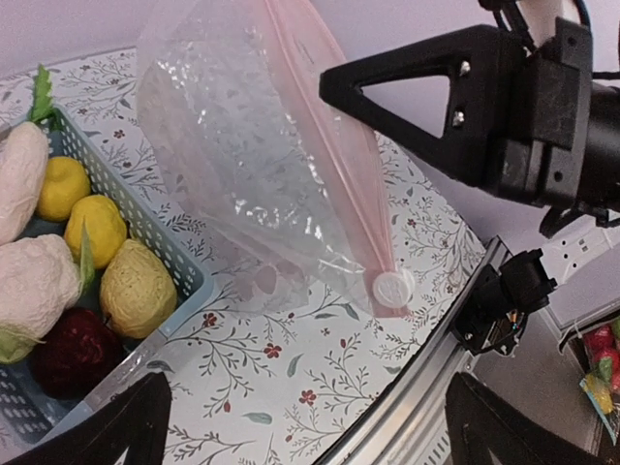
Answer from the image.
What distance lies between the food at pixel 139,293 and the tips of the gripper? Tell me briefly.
About 19.9 cm.
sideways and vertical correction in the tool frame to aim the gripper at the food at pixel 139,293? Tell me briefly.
Go 13.6 cm left and 6.3 cm down.
